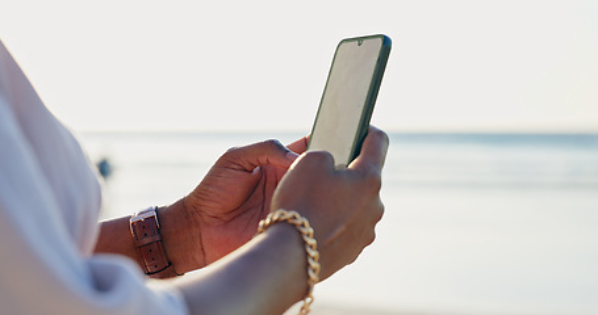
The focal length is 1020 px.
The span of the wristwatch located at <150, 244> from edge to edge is 1 in.
